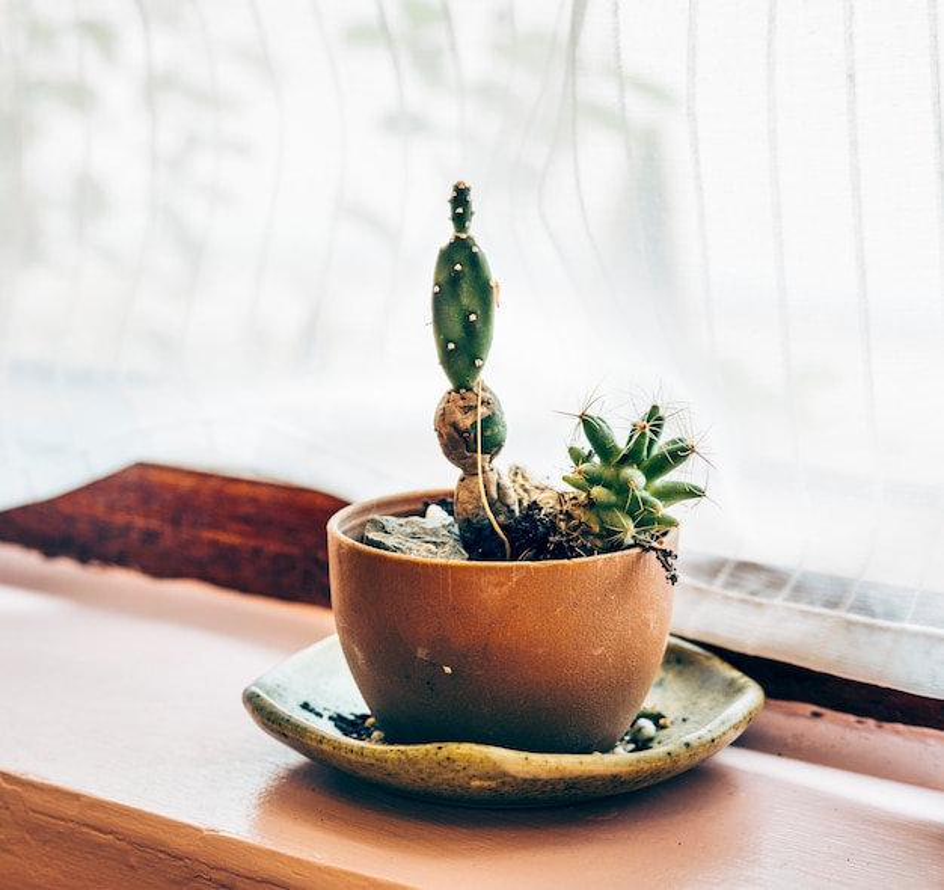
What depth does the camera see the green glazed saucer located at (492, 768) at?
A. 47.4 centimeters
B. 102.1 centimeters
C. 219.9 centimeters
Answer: A
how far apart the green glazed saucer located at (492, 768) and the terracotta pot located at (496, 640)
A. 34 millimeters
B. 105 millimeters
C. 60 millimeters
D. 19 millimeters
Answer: A
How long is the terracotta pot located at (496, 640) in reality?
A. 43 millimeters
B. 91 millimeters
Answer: B
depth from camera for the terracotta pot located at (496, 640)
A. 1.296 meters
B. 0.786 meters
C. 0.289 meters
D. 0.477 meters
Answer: D
